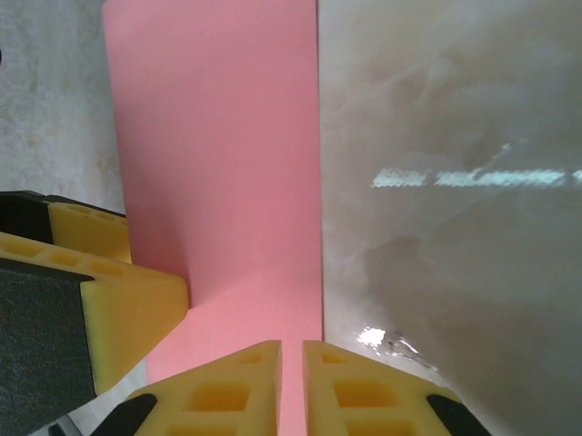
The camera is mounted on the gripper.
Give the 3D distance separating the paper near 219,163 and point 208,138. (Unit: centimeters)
approximately 1.1 cm
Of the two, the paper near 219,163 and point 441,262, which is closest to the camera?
point 441,262
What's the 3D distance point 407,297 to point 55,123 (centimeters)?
approximately 29.5 cm
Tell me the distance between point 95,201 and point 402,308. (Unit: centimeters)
approximately 22.3 cm
